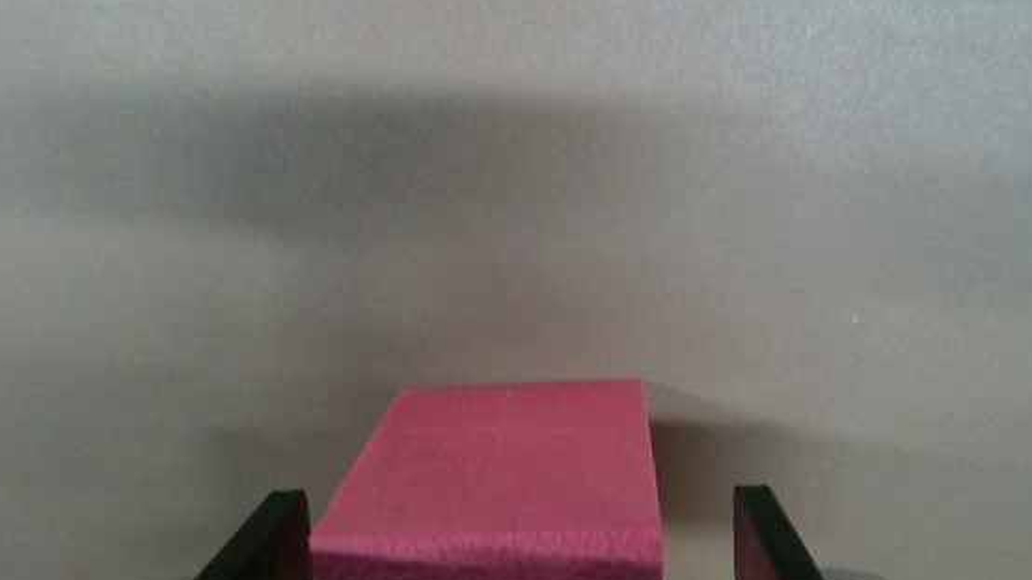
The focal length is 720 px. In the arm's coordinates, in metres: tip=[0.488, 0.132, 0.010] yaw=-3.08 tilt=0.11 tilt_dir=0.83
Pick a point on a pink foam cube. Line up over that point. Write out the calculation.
Pink foam cube: pixel (485, 545)
Where the gripper would land: (523, 498)
Offset right in the image: about 0.000 m
Offset up in the image: about 0.020 m (measured parallel to the ground, though from here the point appears below the landing spot)
Image right, in the arm's axes = (cos(yaw), sin(yaw)) = (cos(-3.08), sin(-3.08)) = (-0.998, -0.062)
Image up, in the arm's axes = (-sin(yaw), cos(yaw)) = (0.062, -0.998)
Move = offset right * image right + offset up * image up = 0.000 * (-0.998, -0.062) + 0.020 * (0.062, -0.998) = (0.001, -0.020) m
Goal = tip + move = (0.488, 0.132) + (0.001, -0.020) = (0.489, 0.112) m
Distance to move = sqrt(0.001^2 + (-0.020)^2) = 0.02002 m
Lined up before moving (within 0.02 m)? 0.02002 >= 0.02, so no
